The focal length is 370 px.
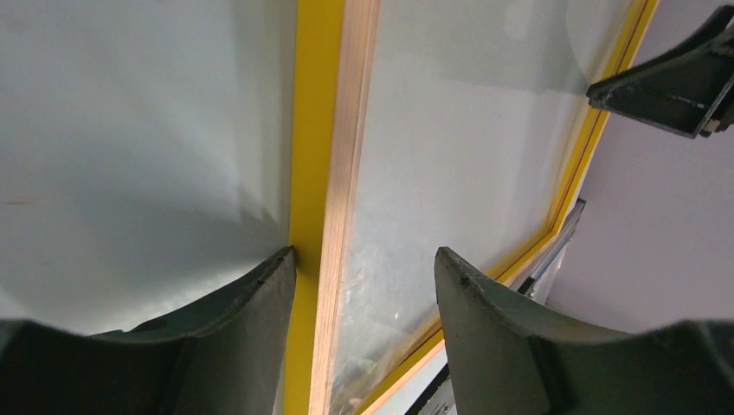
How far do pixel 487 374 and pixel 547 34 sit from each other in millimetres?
247

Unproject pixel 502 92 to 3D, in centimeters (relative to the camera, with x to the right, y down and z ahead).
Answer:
(8.5, -7.4, 23.8)

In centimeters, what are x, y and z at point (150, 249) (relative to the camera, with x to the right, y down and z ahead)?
(-6.4, 1.2, 10.9)

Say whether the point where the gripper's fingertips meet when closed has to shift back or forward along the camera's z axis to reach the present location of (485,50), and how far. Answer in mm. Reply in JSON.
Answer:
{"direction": "forward", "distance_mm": 50}

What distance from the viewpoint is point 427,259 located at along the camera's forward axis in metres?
0.26

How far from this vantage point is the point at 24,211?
0.274ft

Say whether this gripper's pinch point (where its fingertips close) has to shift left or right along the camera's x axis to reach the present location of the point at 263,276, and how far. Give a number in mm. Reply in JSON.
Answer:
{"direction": "left", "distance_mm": 30}

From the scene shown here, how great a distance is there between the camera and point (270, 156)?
0.13 meters

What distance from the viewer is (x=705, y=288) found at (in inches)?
24.15

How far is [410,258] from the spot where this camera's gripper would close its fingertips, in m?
0.09

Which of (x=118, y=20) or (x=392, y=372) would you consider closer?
(x=118, y=20)

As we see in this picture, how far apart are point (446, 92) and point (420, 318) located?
0.582ft

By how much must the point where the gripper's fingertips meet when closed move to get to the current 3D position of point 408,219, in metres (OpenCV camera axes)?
(0.024, -0.013, 0.063)

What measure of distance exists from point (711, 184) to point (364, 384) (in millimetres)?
594

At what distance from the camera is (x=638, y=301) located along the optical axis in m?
0.71

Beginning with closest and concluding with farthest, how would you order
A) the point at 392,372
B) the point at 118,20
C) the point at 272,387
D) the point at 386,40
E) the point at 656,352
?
the point at 656,352, the point at 118,20, the point at 272,387, the point at 386,40, the point at 392,372

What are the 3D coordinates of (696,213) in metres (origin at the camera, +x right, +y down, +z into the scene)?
(0.503, 0.009, 0.567)

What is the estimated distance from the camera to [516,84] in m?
0.25

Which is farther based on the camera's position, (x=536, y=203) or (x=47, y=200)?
(x=536, y=203)

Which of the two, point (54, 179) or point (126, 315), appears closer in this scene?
point (54, 179)

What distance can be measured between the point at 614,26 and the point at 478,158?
25.0 cm

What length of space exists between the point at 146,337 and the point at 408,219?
0.16m

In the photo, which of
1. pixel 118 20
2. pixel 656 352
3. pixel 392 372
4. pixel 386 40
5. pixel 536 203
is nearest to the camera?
pixel 656 352

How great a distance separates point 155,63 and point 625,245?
78.5 centimetres

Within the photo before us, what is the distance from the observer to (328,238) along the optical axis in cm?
14.3

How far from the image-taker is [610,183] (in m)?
0.64

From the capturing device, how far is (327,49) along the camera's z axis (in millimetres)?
114
